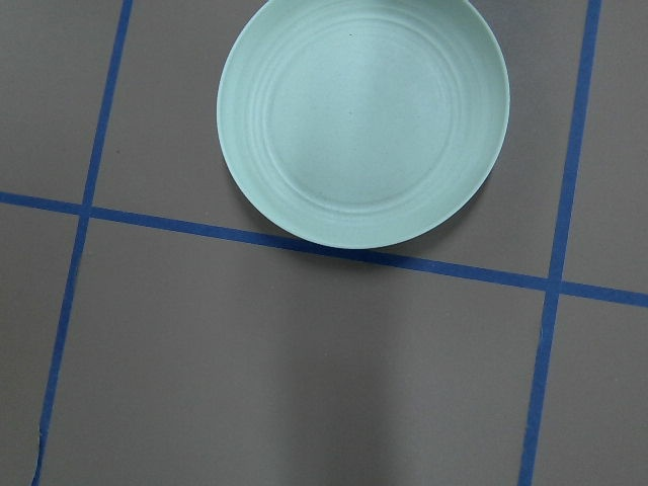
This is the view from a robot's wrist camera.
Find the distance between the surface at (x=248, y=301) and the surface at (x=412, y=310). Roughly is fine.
The surface at (x=248, y=301) and the surface at (x=412, y=310) are 14 cm apart.

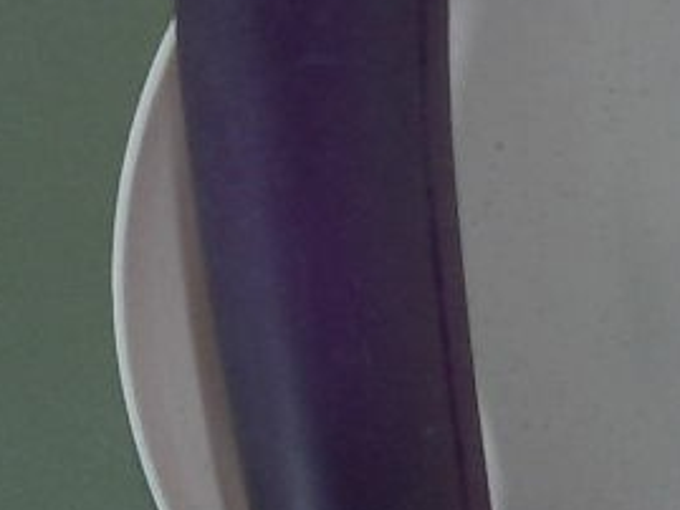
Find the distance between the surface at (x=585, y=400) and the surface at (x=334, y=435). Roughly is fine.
The surface at (x=585, y=400) and the surface at (x=334, y=435) are 6 cm apart.

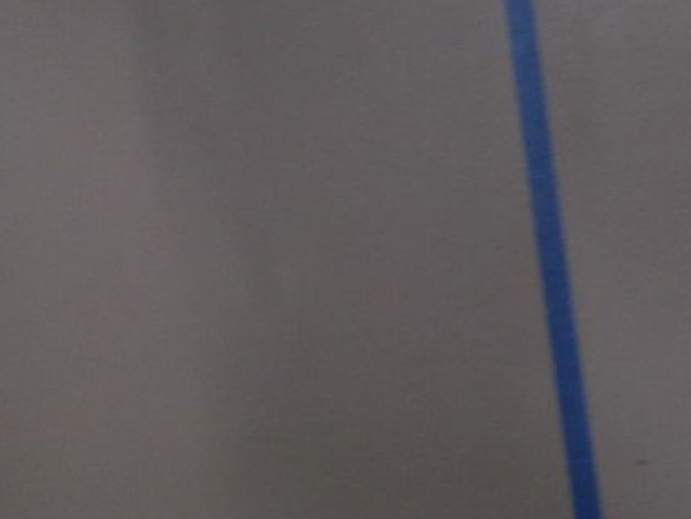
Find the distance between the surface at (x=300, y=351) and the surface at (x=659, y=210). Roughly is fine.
The surface at (x=300, y=351) and the surface at (x=659, y=210) are 14 cm apart.

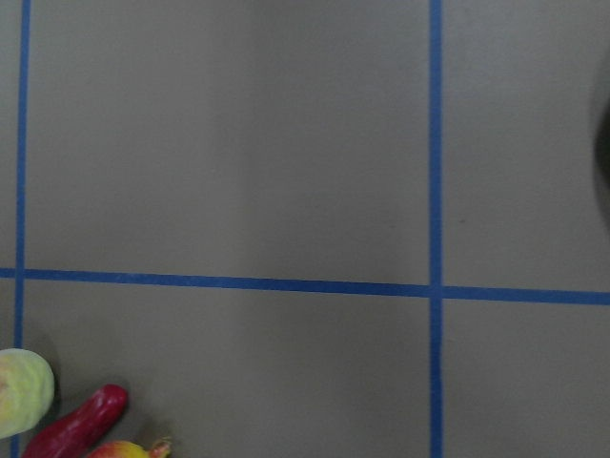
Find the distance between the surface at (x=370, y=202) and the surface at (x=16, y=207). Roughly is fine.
The surface at (x=370, y=202) and the surface at (x=16, y=207) are 35 cm apart.

